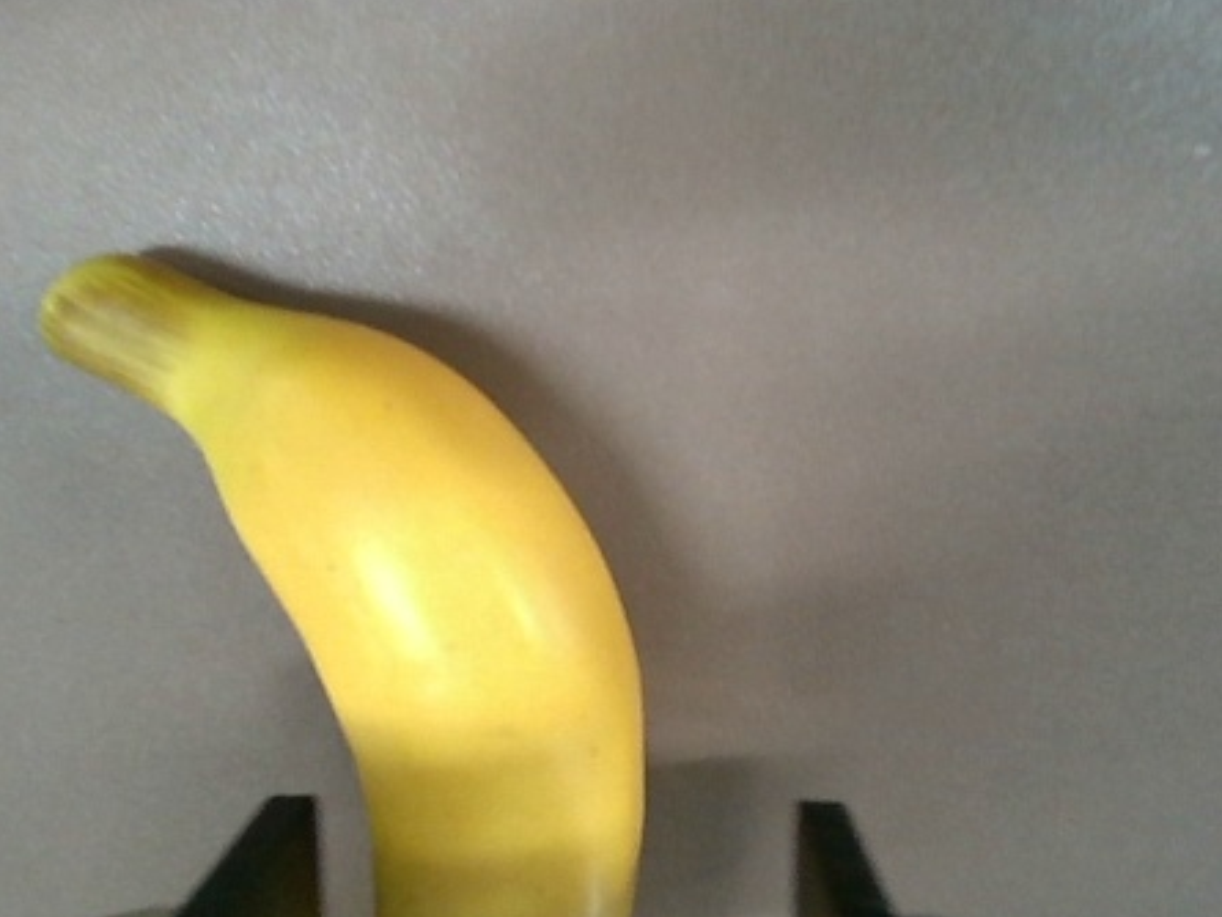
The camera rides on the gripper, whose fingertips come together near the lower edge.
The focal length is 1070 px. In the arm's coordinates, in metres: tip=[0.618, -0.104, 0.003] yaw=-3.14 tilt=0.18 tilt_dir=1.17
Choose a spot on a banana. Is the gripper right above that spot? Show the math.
Banana: pixel (437, 575)
Spot straight below the gripper: (554, 878)
Offset right in the picture ≈ -0.008 m
Offset up in the picture ≈ 0.060 m
Picture right, in the arm's axes = (cos(yaw), sin(yaw)) = (cos(-3.14), sin(-3.14)) = (-1.000, -0.002)
Picture up, in the arm's axes = (-sin(yaw), cos(yaw)) = (0.002, -1.000)
Move = offset right × picture right + offset up × picture up = -0.008 × (-1.000, -0.002) + 0.060 × (0.002, -1.000) = (0.008, -0.060) m
Goal = tip + move = (0.618, -0.104) + (0.008, -0.060) = (0.626, -0.164) m
Length of the move = √(0.008² + (-0.060)²) = 0.061 m
Lined up (within 0.02 m)? 0.061 ≥ 0.02, so no
